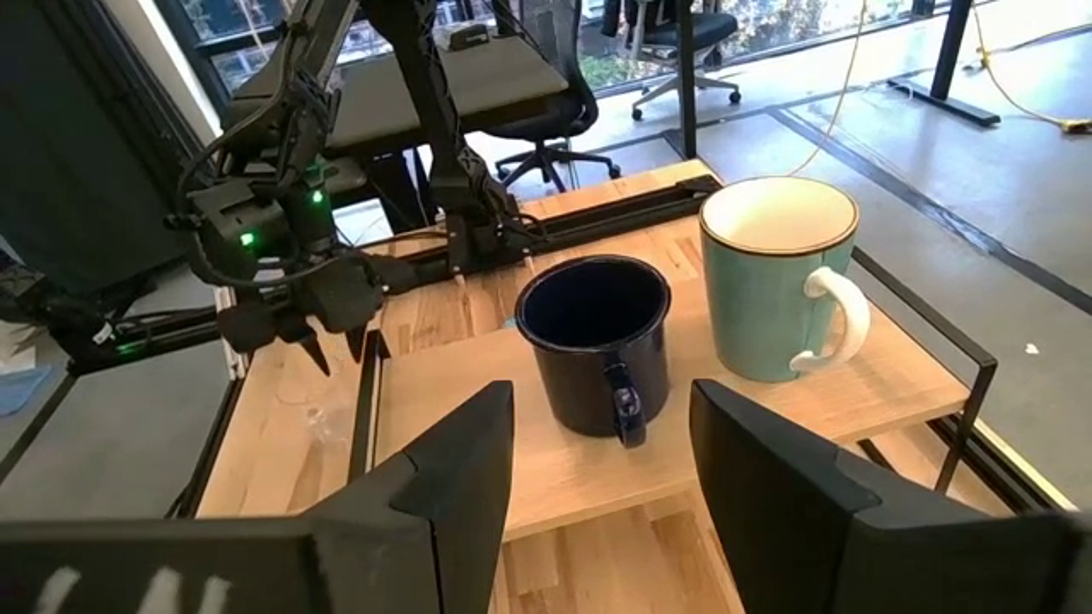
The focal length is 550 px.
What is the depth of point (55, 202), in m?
2.446
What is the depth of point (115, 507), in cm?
176.5
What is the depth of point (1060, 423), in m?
1.480
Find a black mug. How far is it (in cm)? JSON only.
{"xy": [592, 306], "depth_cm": 41.1}
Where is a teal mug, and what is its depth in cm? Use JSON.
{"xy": [778, 220], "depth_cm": 34.2}
